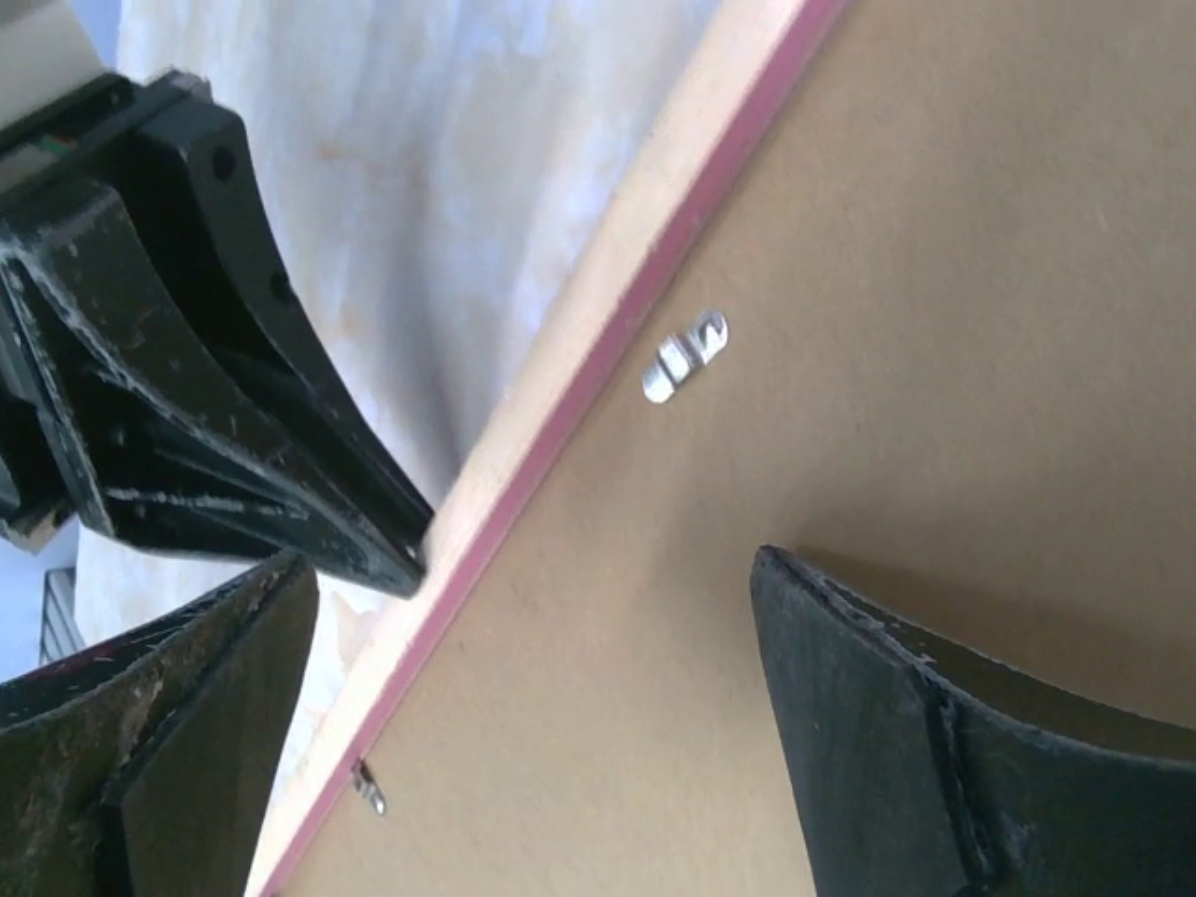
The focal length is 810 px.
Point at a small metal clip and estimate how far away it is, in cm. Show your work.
Position in the image: (690, 350)
Endpoints: (644, 391), (723, 316)
Apparent span = √((723 - 644)² + (391 - 316)²) = 109 px
Real span ≈ 2.4 cm
Depth = focal length × real span / apparent span = 810 × 2.4 / 109 = 17.8 cm
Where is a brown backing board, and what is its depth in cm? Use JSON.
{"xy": [1013, 410], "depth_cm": 12.7}
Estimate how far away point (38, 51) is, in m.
0.15
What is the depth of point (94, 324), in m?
0.15
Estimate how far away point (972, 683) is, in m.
0.09
